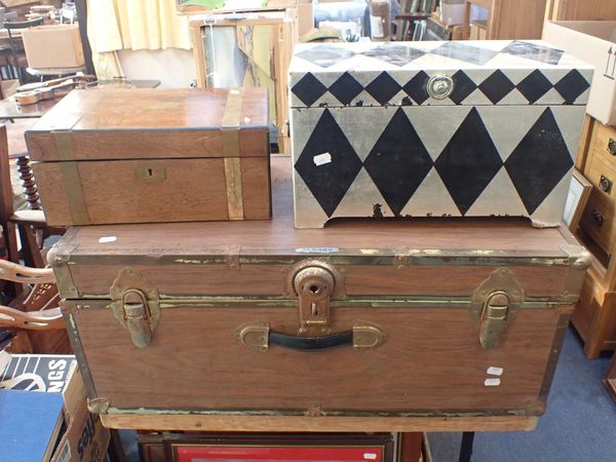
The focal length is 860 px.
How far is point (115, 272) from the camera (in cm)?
130.2
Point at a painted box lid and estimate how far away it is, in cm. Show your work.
Pixel: (437, 75)
Opposite edges: (290, 71), (591, 75)
Apparent size = √((591 − 290)² + (75 − 71)²) = 301 px
True size ≈ 44.0 cm
Distance = focal length × true size / apparent size = 860 × 44.0 / 301 = 125.7 cm
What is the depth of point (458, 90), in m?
1.246
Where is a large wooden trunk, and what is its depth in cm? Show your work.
Pixel: (320, 314)
Opposite edges: (66, 314), (567, 314)
Apparent size = 567 − 66 = 501 px
True size ≈ 77.9 cm
Distance = focal length × true size / apparent size = 860 × 77.9 / 501 = 133.7 cm
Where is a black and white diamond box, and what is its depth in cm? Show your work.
Pixel: (435, 128)
Opposite edges: (292, 135), (581, 124)
Apparent size = √((581 − 292)² + (135 − 124)²) = 289 px
True size ≈ 43.3 cm
Distance = focal length × true size / apparent size = 860 × 43.3 / 289 = 128.9 cm
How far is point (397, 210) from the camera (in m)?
1.341
